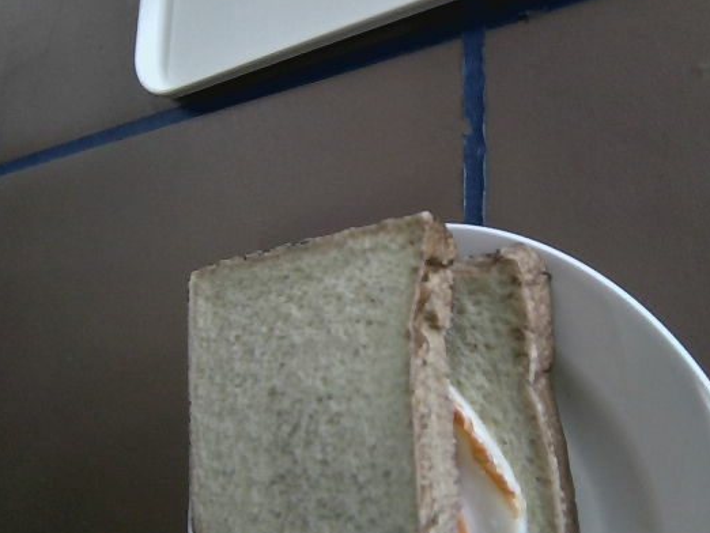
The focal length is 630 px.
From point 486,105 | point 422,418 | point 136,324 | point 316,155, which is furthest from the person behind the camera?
point 136,324

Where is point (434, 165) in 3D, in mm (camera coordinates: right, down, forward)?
(33, -42, 258)

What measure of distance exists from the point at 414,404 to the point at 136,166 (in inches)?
11.38

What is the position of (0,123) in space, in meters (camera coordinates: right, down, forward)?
(-0.280, -0.113, 0.498)

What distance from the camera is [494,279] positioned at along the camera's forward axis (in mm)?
181

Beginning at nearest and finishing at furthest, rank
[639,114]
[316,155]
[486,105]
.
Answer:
[639,114], [486,105], [316,155]

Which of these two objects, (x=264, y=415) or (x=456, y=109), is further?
(x=456, y=109)

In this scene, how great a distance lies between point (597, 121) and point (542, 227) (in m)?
0.042

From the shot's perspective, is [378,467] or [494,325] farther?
[494,325]

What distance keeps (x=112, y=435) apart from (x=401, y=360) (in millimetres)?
255

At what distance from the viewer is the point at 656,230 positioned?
205 mm

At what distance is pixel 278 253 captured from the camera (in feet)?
0.589

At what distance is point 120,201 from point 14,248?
4.77 inches

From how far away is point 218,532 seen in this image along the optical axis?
0.178 m

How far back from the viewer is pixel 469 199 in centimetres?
24.6

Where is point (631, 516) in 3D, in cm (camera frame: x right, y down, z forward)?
(7.9, 7.1, 18.0)

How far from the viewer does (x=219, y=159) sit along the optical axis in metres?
0.337

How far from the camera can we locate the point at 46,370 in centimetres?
39.8

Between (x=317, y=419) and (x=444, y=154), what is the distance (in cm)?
13.5

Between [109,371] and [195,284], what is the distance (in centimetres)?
19.4

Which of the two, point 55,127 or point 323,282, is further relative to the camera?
point 55,127

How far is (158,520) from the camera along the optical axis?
317mm

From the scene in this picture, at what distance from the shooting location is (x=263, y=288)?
180 mm
